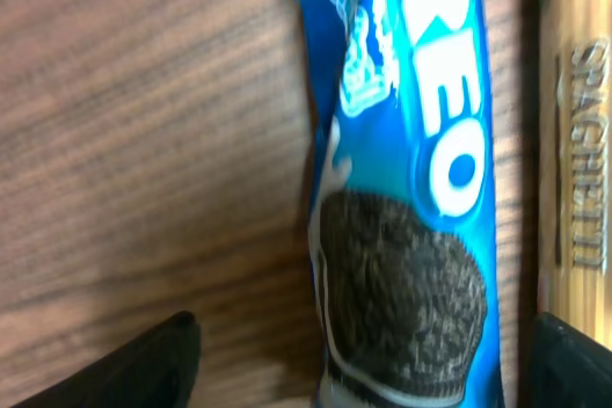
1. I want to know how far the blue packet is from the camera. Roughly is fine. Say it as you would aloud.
three inches
